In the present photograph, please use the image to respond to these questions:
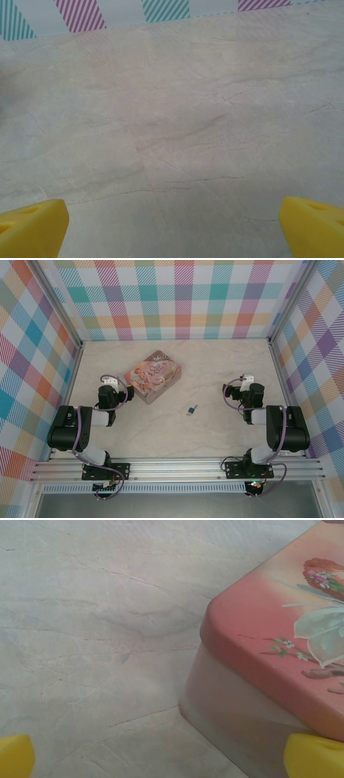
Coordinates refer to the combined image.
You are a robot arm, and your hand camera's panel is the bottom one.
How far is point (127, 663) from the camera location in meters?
0.18

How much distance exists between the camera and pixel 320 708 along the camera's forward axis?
3.22 inches

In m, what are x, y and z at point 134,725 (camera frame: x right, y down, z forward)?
(-0.023, 0.047, 0.153)

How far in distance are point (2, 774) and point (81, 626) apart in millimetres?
137

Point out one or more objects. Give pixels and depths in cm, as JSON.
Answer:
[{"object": "pink illustrated tin", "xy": [288, 646], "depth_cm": 9.3}]

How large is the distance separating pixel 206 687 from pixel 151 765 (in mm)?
58

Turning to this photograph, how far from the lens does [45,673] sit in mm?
165

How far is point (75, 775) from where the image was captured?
13.1cm

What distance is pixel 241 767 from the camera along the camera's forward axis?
0.466ft

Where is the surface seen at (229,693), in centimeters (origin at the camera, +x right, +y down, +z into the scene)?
(2.5, 1.9, 11.1)

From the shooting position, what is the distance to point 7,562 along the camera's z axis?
23.3 cm

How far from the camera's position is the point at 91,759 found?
0.449ft

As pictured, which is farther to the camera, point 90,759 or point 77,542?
point 77,542

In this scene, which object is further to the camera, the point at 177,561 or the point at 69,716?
the point at 177,561

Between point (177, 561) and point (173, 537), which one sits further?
point (173, 537)

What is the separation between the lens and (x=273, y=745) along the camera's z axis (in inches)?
4.33

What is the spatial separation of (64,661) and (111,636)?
40 millimetres

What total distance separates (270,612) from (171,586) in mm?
152
